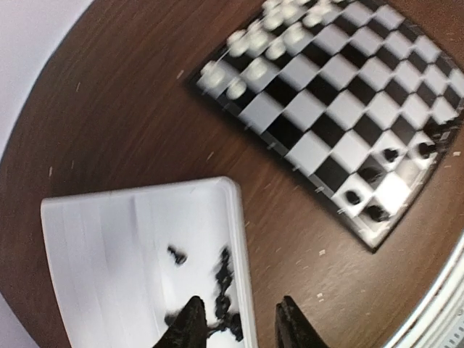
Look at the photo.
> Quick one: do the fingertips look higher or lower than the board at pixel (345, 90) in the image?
The fingertips are lower in the image.
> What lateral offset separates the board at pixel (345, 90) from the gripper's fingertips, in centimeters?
Roughly 11.2cm to the right for the board at pixel (345, 90).
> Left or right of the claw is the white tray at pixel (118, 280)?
For the white tray at pixel (118, 280), it's left.
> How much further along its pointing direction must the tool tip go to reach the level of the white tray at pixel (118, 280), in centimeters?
13.2cm or so.
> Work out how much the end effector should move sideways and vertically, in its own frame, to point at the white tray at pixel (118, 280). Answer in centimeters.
Aligning the claw with the white tray at pixel (118, 280) in the end effector's frame takes 15.9cm to the left and 14.6cm down.
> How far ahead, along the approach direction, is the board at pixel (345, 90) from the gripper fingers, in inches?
7.5in along the approach axis.
